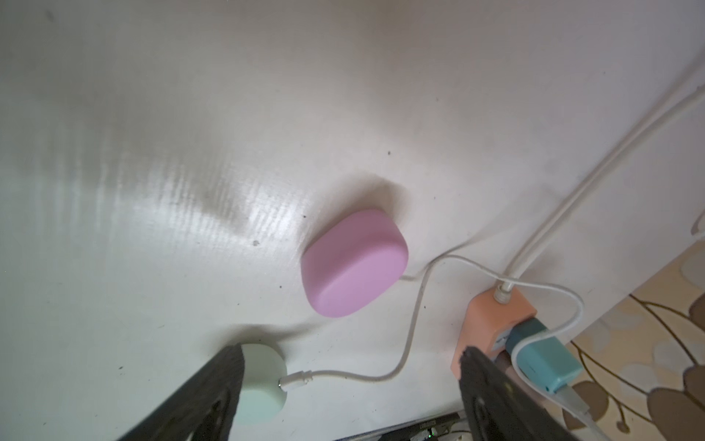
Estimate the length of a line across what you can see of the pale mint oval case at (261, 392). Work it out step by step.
Physical size: about 5.0 cm
Endpoints: (258, 423), (266, 345)
Size in pixels = sqrt((266 - 258)^2 + (423 - 345)^2) = 78 px
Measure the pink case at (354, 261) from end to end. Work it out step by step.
Physical size: about 5.5 cm
Endpoints: (307, 297), (398, 230)
Size in pixels = sqrt((398 - 307)^2 + (297 - 230)^2) = 113 px
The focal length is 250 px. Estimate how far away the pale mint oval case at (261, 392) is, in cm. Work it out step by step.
Distance from the camera = focal length * physical size / size in pixels = 250 * 5.0 / 78 = 16.0 cm
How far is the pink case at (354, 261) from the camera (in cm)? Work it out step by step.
Distance from the camera = focal length * physical size / size in pixels = 250 * 5.5 / 113 = 12.2 cm
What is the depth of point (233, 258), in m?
0.123
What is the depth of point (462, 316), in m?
0.248
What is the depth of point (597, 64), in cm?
13.1
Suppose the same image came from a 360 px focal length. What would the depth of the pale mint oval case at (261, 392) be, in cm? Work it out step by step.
Distance from the camera = focal length * physical size / size in pixels = 360 * 5.0 / 78 = 23.1 cm
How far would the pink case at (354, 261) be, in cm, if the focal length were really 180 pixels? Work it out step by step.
Distance from the camera = focal length * physical size / size in pixels = 180 * 5.5 / 113 = 8.8 cm
